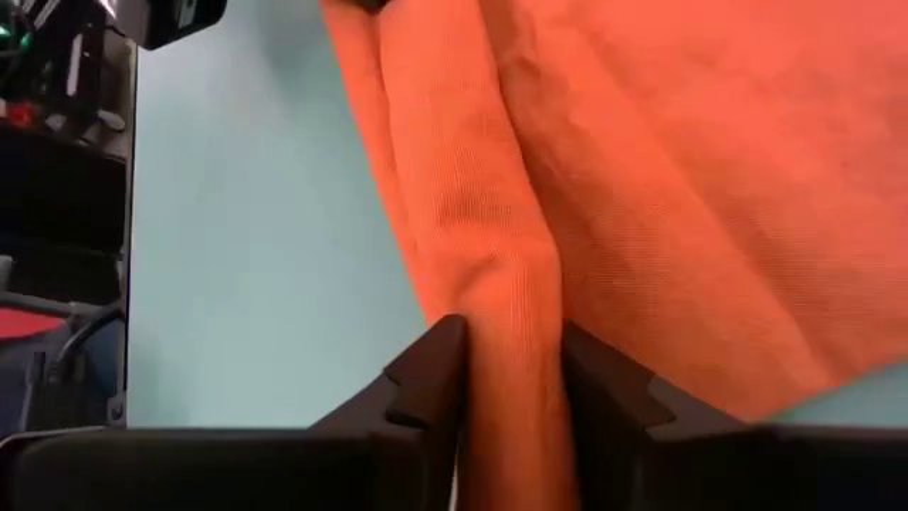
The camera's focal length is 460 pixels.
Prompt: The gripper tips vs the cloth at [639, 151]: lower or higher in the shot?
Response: lower

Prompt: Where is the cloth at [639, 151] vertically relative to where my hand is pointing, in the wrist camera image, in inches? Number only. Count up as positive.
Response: +1.5

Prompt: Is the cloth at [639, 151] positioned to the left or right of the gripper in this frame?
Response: right

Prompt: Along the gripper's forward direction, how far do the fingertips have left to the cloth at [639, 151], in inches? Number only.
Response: 1.5

